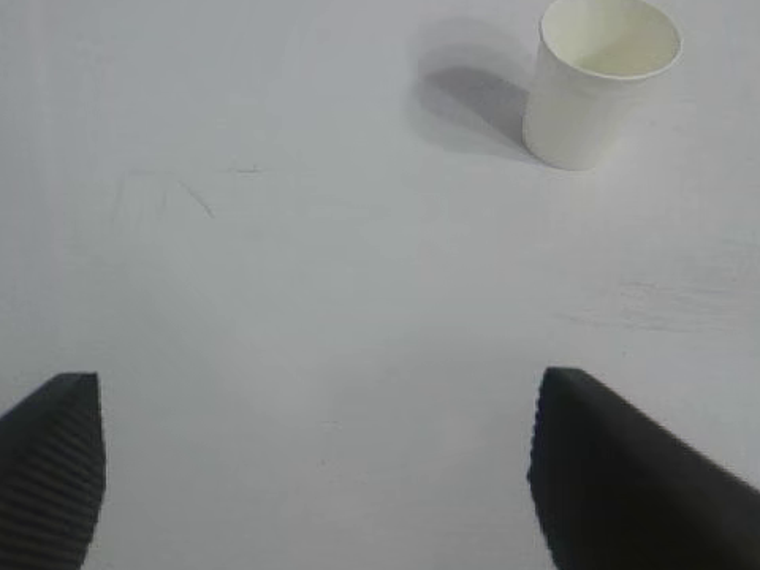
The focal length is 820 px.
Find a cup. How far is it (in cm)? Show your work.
Pixel: (607, 41)
Edges: (540, 39), (632, 108)
Span in the image = sqrt((632 - 540)^2 + (108 - 39)^2) = 115 px
Actual span ≈ 6.0 cm
Depth = focal length * actual span / span in the image = 820 * 6.0 / 115 = 42.8 cm
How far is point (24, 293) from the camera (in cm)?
41.9
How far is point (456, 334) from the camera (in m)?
0.411
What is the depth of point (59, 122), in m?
0.489
